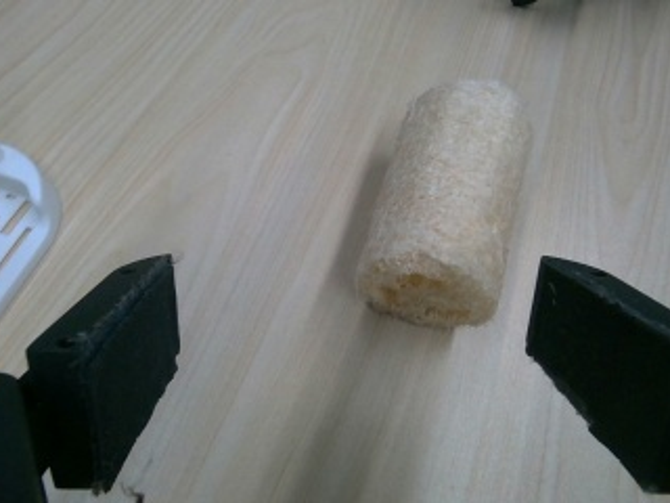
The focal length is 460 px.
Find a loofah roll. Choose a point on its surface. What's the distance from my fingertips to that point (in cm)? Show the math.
Where the fingertips would meet: pixel (353, 282), depth ≈ 11.4 cm
Loofah roll: pixel (444, 206), depth ≈ 14.1 cm
Forward = object depth - fingertip depth = 14.1 - 11.4 = 2.7 cm
Right of the fingertips ≈ 3.1 cm
Down from the fingertips ≈ -2.2 cm
Total distance = √(forward² + right² + down²) = √(2.7² + 3.1² + (-2.2)²) = 4.7 cm
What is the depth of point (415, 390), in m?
0.16
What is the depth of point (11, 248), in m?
0.18
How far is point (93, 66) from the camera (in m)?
0.23
